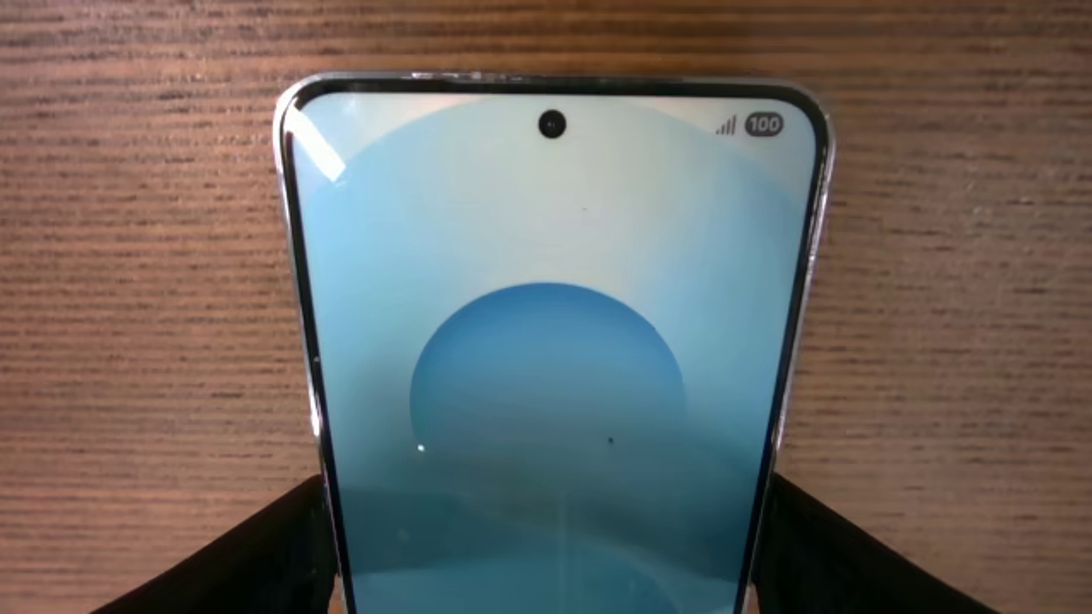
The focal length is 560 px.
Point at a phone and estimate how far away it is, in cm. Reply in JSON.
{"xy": [555, 227], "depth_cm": 7.1}
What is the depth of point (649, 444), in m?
0.082
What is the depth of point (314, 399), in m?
0.080
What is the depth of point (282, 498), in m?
0.081
